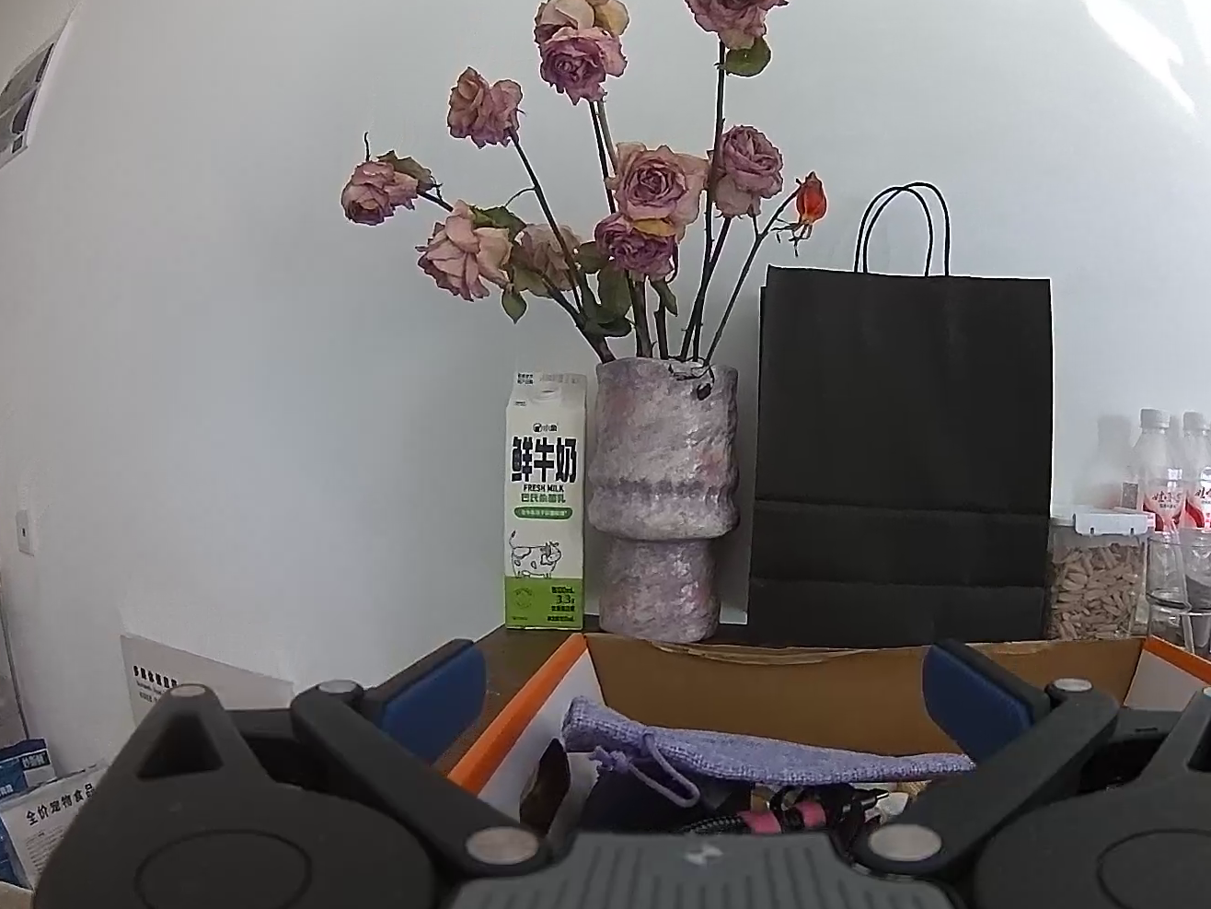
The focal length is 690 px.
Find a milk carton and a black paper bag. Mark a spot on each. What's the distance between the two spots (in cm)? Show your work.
Milk carton: pixel (545, 410), depth: about 59.6 cm
Black paper bag: pixel (903, 393), depth: about 54.8 cm
Difference across the image: about 30.5 cm
Depth difference = 59.6 - 54.8 = 4.8 cm
Distance = sqrt(difference across the image^2 + depth difference^2) = sqrt(30.5^2 + 4.8^2) = 30.9 cm
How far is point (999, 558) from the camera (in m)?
0.531
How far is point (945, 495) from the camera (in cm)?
53.9
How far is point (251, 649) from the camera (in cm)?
75.1
